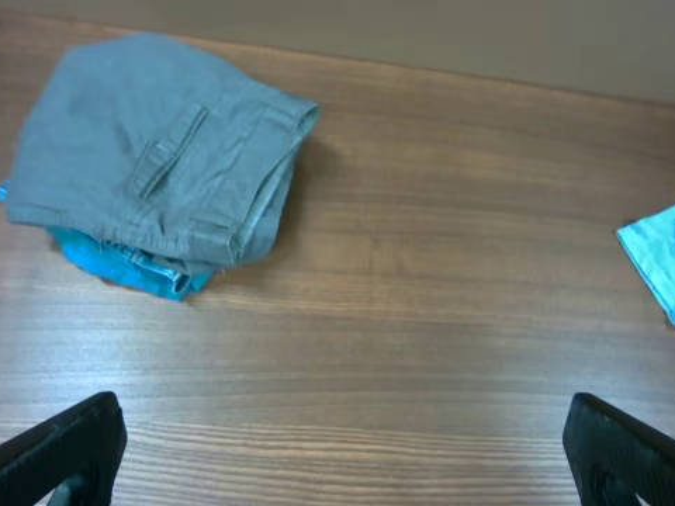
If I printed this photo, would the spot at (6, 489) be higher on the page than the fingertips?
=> No.
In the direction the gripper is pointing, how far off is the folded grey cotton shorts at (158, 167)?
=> 0.380 metres.
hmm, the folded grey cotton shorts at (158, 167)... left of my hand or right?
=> Left.
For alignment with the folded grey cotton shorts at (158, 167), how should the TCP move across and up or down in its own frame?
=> Left 0.194 metres; down 0.052 metres.
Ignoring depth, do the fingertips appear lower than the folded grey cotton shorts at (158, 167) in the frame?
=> Yes.
